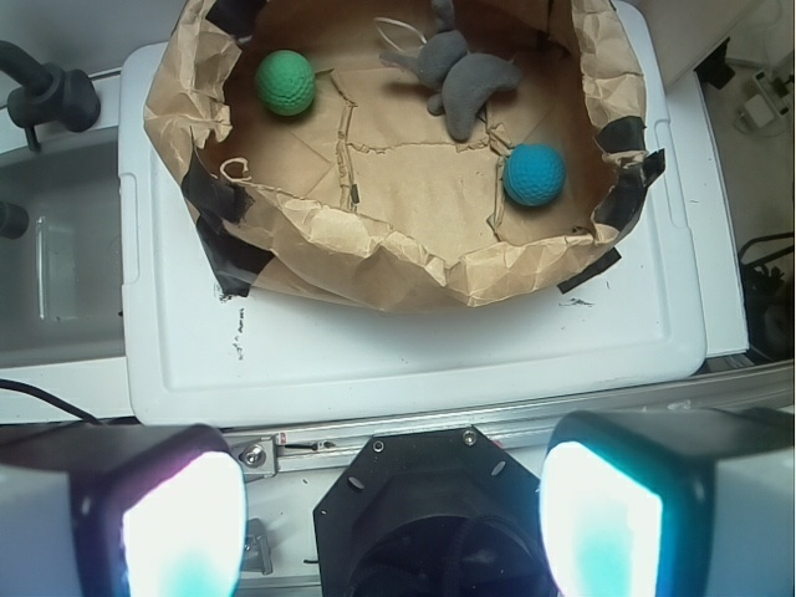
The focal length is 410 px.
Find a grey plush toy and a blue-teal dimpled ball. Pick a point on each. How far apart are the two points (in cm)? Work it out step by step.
Grey plush toy: at (463, 75), depth ≈ 26.0 cm
Blue-teal dimpled ball: at (535, 174), depth ≈ 26.2 cm
Gap across the image ≈ 8.0 cm
Depth gap = 26.2 - 26.0 = 0.2 cm
Straight-line distance = √(gap across the image² + depth gap²) = √(8.0² + 0.2²) = 8.0 cm
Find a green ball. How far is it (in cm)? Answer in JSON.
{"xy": [287, 83], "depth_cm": 26.3}
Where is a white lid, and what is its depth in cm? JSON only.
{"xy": [411, 350], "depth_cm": 28.4}
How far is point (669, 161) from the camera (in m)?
0.29
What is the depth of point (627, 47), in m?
0.19
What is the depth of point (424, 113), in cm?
29.5
